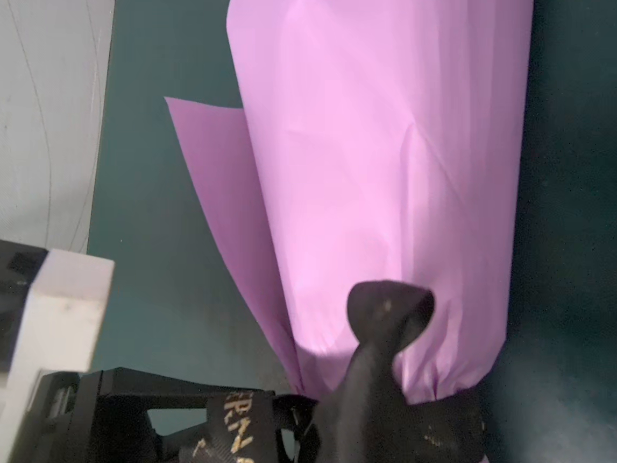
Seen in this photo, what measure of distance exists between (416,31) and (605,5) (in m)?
0.08

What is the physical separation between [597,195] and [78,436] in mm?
210

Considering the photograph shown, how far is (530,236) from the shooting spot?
0.14 meters

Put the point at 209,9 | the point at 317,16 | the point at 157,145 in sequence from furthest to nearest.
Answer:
the point at 157,145 → the point at 209,9 → the point at 317,16

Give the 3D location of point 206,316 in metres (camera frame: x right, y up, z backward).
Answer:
(-0.088, -0.070, -0.321)

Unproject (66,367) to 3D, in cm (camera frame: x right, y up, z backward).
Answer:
(-9.1, -4.9, -14.2)

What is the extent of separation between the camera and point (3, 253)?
5.16 inches

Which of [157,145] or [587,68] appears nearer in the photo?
[587,68]

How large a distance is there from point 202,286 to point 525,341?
0.27 m

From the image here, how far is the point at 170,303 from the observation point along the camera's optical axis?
1.227ft

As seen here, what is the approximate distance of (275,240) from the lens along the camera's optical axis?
0.16 m

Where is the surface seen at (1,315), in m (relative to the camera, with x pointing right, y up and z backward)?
(-0.101, -0.027, -0.127)

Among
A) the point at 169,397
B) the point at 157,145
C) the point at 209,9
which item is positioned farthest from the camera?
the point at 157,145

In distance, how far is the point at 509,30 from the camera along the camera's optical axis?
127 millimetres

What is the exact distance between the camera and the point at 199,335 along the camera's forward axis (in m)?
0.33

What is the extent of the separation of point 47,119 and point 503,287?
0.67 meters

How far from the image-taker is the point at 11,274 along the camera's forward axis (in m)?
0.12

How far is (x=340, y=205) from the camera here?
13.8cm

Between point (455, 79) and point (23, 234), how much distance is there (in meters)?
0.66

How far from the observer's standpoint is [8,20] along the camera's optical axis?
55.3 centimetres

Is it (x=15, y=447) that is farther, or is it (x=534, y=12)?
(x=534, y=12)

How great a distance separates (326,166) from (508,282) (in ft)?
0.27

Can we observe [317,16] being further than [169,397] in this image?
No
